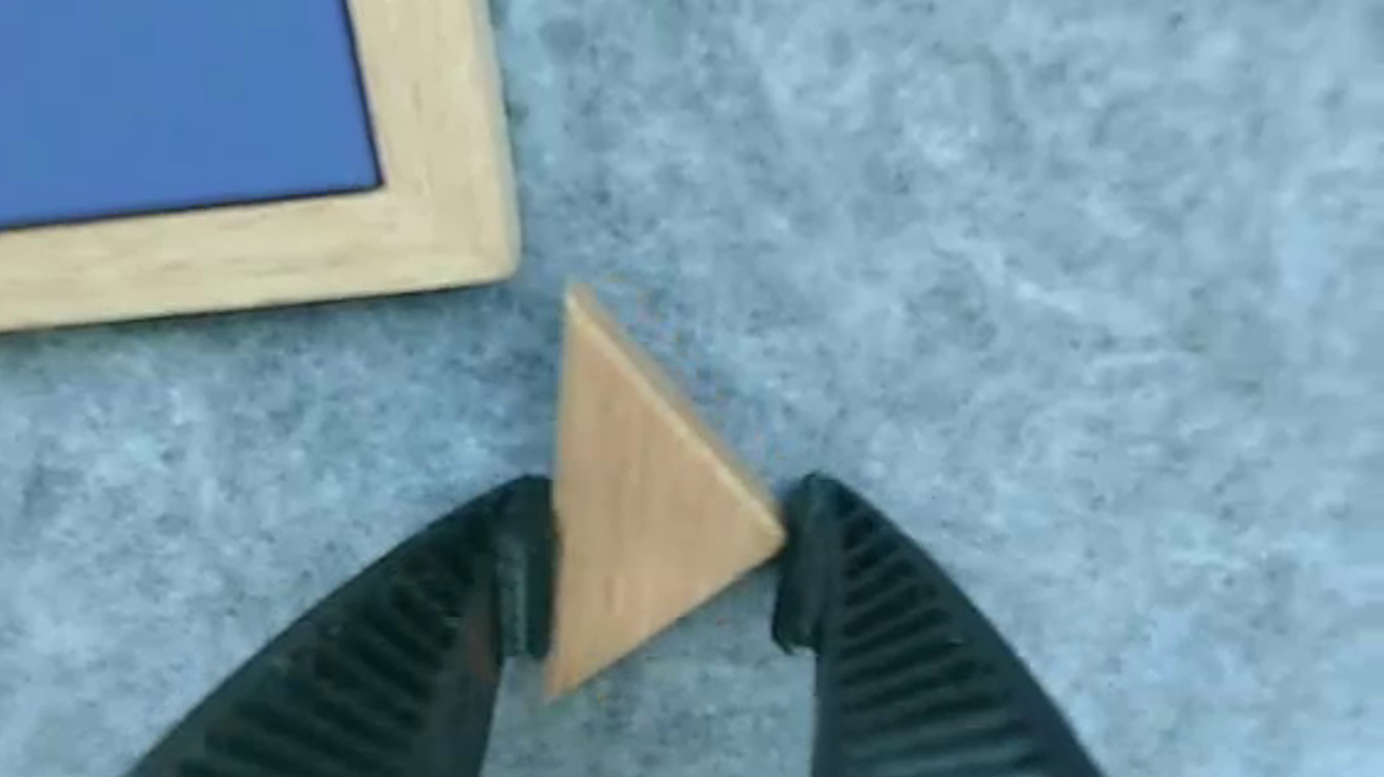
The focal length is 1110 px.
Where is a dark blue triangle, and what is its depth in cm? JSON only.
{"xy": [156, 33], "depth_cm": 10.7}
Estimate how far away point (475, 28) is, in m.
0.106
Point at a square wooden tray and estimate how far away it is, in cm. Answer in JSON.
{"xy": [438, 84], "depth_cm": 10.7}
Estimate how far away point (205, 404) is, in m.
0.128
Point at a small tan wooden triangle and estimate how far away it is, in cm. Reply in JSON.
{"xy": [647, 510], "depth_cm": 12.2}
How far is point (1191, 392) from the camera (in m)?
0.123
